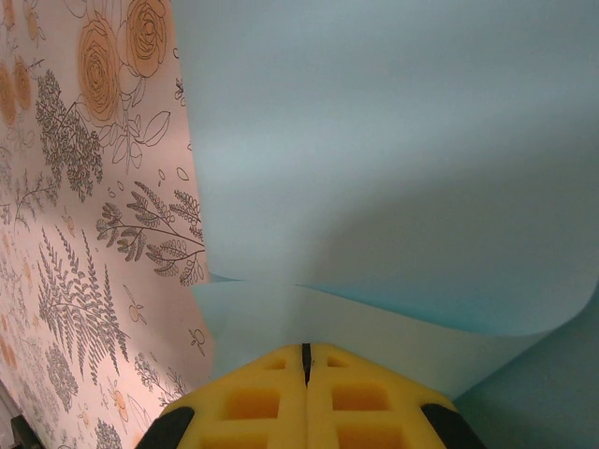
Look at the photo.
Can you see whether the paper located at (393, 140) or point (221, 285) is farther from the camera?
Point (221, 285)

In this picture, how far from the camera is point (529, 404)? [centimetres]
6.4 cm

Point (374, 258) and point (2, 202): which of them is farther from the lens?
Point (2, 202)

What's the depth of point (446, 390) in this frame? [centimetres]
7.2 cm

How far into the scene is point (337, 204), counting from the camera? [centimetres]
8.2 cm

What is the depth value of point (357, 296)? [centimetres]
8.3 cm

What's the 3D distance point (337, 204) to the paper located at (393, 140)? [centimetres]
1.9 cm

